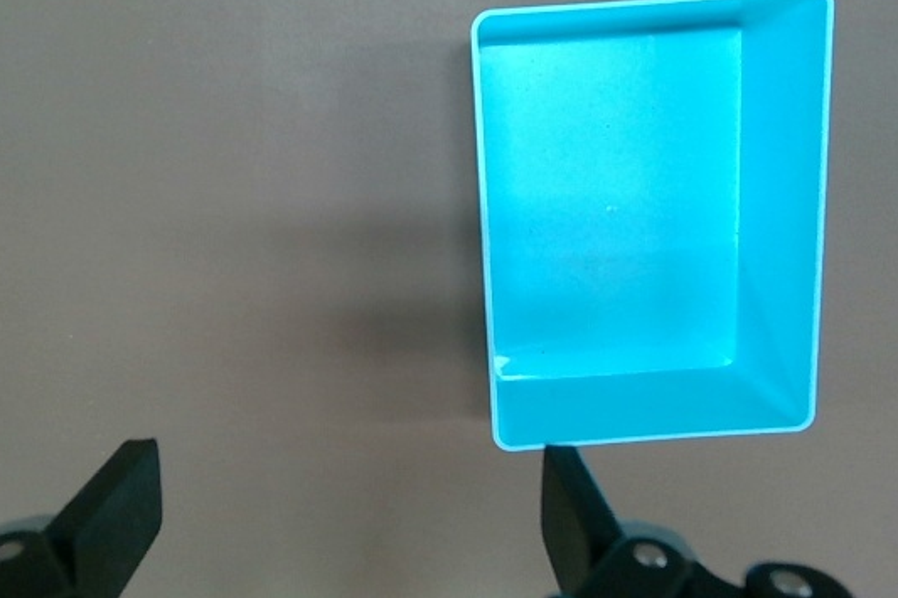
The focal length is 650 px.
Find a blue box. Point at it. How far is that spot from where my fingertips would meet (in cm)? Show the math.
Where the fingertips would meet: pixel (357, 460), depth ≈ 16.4 cm
Blue box: pixel (652, 128), depth ≈ 54.1 cm
Ahead = object depth − fingertip depth = 54.1 − 16.4 = 37.7 cm
Right of the fingertips ≈ 22.1 cm
Down from the fingertips ≈ -13.8 cm
Total distance = √(ahead² + right² + down²) = √(37.7² + 22.1² + (-13.8)²) = 45.8 cm
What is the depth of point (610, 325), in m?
0.572
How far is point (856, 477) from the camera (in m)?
0.596
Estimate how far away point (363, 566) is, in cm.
61.8
